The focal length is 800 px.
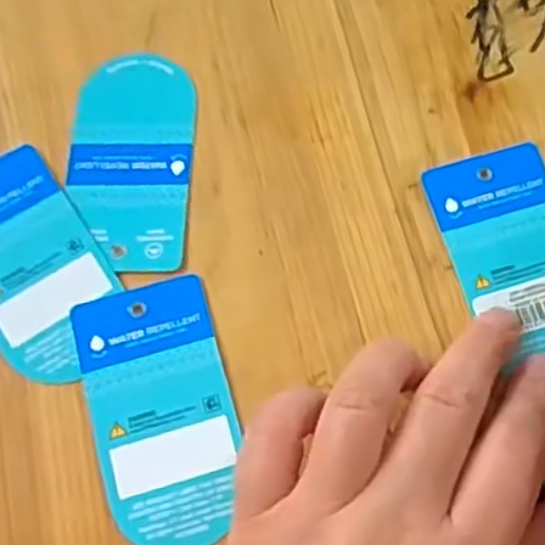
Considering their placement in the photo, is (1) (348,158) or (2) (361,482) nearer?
(2) (361,482)

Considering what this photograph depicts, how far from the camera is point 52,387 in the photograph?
285mm

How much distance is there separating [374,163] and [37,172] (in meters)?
0.13

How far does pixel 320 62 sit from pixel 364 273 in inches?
3.66

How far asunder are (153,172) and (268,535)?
0.15m

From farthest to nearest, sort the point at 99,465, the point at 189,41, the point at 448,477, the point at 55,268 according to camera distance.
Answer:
the point at 189,41 > the point at 55,268 > the point at 99,465 > the point at 448,477

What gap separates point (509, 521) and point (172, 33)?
23.3cm

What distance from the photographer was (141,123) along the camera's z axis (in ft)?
1.06

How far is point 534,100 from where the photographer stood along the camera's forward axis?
12.11 inches

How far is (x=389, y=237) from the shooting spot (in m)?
0.29

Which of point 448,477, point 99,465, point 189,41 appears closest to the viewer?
point 448,477

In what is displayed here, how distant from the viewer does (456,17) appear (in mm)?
327

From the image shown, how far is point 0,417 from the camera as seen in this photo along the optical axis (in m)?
0.28

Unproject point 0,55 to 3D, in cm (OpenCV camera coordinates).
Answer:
(-10.7, -8.6, 34.5)

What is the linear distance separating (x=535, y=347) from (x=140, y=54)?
19.4cm

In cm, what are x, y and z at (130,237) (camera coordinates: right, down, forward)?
(-5.1, -1.2, 30.4)

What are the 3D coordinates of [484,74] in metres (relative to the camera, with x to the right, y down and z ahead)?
(0.085, -0.079, 0.316)

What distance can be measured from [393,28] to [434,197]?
7.9 cm

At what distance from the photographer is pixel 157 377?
0.923 feet

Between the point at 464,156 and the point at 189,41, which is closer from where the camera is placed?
the point at 464,156

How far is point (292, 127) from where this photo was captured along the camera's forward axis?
0.32 metres

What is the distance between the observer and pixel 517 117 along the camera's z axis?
306mm

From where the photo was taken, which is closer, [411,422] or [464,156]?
[411,422]
